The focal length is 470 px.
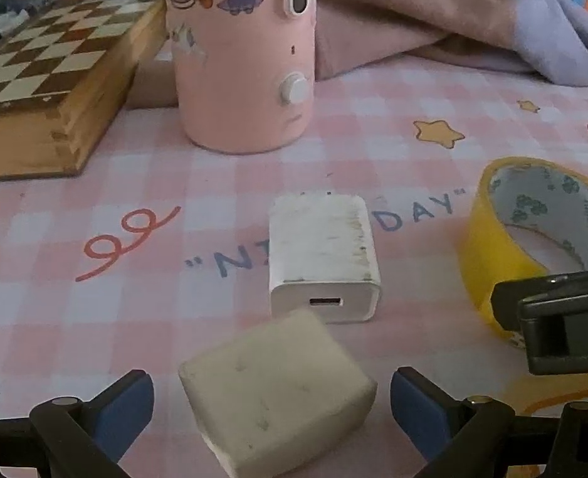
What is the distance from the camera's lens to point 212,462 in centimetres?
14.7

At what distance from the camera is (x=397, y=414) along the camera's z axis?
0.14 meters

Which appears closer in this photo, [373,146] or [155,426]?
[155,426]

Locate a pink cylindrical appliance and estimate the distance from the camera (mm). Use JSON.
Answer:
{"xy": [241, 19], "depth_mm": 214}

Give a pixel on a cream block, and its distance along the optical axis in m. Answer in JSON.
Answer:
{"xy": [279, 402], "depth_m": 0.136}

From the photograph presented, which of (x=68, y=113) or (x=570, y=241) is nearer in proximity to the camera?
(x=570, y=241)

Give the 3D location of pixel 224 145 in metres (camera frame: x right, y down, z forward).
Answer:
(-0.040, -0.055, 0.270)

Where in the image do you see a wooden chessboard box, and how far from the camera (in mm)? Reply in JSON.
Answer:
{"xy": [34, 82], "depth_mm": 252}

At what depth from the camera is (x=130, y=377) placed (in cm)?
12.4

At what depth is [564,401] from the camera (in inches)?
6.35

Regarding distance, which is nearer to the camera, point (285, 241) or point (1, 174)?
point (285, 241)

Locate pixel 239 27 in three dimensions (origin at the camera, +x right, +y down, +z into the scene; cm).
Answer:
(-2.7, -10.7, 21.7)

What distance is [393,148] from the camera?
28.1cm

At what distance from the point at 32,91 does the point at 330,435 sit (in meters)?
0.25

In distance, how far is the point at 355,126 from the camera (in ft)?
0.97

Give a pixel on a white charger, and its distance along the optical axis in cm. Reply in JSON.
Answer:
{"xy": [323, 264], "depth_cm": 18.0}

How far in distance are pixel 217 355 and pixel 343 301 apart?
5.8 centimetres

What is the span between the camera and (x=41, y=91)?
241mm

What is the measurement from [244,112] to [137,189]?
0.07m

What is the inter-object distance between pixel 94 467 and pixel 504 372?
0.16 m

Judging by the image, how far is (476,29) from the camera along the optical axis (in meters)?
0.35
